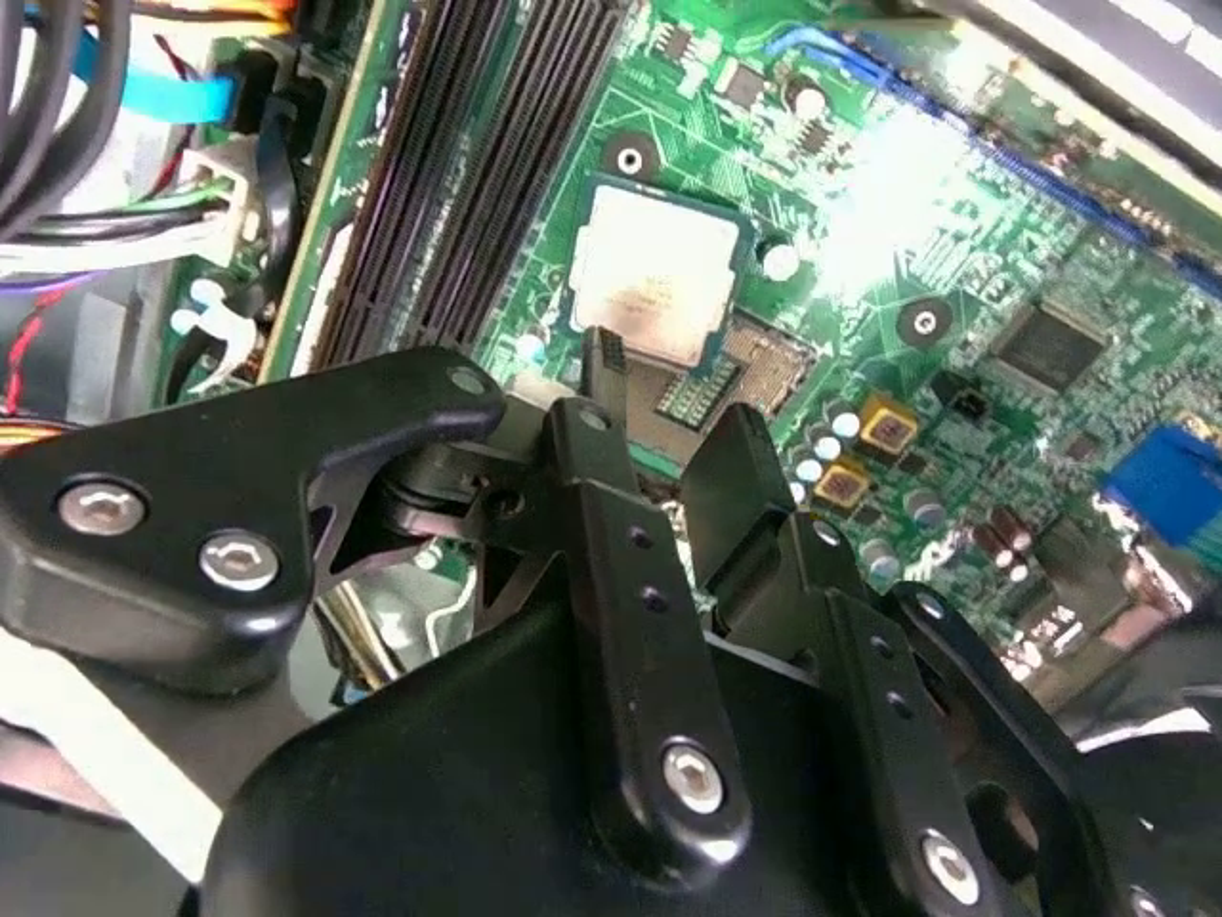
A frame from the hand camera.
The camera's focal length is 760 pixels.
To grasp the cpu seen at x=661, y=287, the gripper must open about 3.6 cm.
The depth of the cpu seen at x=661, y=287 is 16.0 cm.
